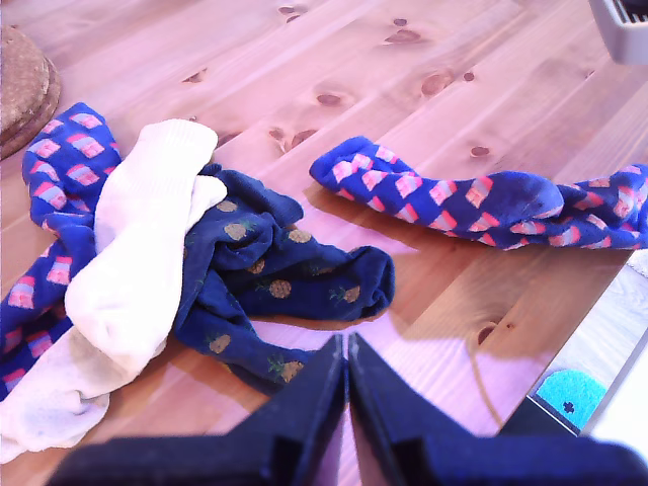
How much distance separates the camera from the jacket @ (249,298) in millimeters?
jacket not visible
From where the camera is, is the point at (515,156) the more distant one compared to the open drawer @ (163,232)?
can't see any open drawer
